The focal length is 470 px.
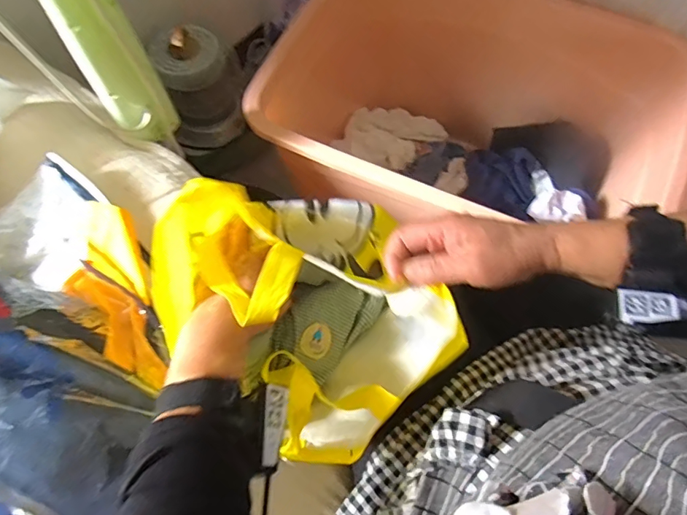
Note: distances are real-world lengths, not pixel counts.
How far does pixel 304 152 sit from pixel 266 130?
84 millimetres

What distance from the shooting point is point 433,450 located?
31.9 centimetres

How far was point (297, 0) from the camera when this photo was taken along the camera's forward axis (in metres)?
1.30

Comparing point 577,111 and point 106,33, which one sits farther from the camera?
point 577,111

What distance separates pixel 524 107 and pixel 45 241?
3.452ft

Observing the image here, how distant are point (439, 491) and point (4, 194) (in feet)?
2.36

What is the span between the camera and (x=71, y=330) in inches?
20.60

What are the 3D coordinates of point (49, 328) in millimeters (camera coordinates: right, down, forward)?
(-315, 76, 508)

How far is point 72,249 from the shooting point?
0.61m

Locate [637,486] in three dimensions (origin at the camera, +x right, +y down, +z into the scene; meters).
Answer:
(0.113, 0.088, 0.182)

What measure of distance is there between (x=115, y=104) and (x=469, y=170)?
71.4 cm

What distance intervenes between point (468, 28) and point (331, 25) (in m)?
0.33

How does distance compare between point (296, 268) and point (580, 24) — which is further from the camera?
point (580, 24)

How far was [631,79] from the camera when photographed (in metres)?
0.96

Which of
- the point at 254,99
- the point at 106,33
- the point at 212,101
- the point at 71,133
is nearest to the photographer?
the point at 106,33

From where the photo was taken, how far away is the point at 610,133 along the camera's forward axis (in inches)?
42.32

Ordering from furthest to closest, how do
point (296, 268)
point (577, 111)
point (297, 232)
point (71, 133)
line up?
point (577, 111) → point (71, 133) → point (297, 232) → point (296, 268)

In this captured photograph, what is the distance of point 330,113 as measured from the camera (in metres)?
1.38

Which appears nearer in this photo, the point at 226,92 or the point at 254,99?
the point at 254,99

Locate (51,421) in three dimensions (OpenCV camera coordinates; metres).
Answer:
(-0.259, 0.145, 0.419)

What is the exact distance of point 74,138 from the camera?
0.70 metres

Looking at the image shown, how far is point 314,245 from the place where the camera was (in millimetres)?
491

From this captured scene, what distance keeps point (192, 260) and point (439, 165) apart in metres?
0.80
